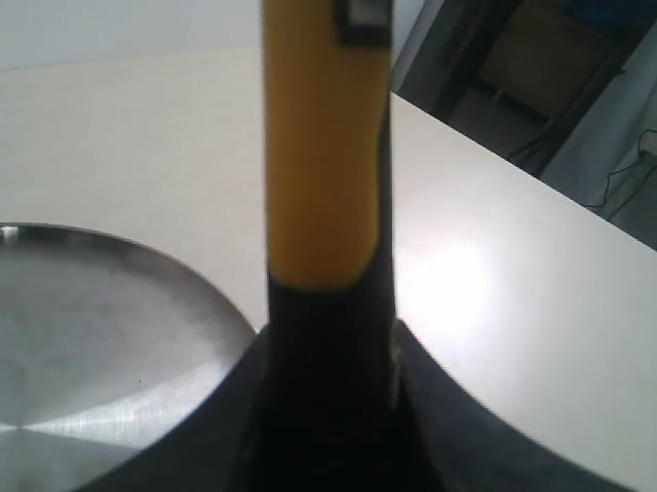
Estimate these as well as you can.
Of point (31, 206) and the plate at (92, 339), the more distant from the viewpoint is point (31, 206).
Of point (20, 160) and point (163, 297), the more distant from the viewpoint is point (20, 160).
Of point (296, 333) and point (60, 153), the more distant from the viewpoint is point (60, 153).
